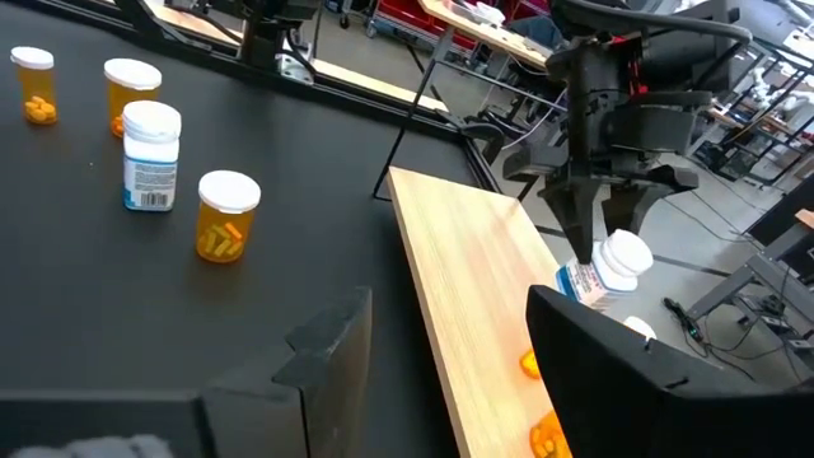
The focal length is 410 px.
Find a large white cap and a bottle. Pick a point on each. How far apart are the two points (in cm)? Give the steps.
Large white cap: pixel (32, 57), depth ≈ 34.6 cm
Bottle: pixel (150, 118), depth ≈ 31.5 cm
Difference in the image plane ≈ 13.4 cm
Depth difference = 34.6 − 31.5 = 3.1 cm
Distance = √(difference in the image plane² + depth difference²) = √(13.4² + 3.1²) = 13.8 cm
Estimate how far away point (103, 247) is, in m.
0.312
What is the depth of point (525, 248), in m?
0.474
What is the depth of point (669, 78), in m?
0.357
